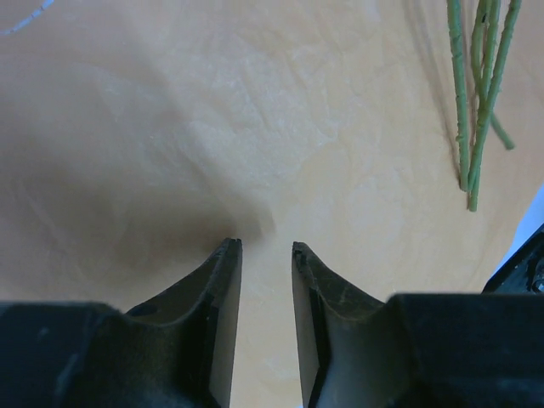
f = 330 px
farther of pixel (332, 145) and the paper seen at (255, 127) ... pixel (332, 145)
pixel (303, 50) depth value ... 13.3 cm
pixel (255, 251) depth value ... 16.1 cm
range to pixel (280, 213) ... 16.0 cm
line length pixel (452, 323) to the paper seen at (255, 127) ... 11.4 cm
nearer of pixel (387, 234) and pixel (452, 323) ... pixel (452, 323)
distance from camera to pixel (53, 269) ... 11.3 cm
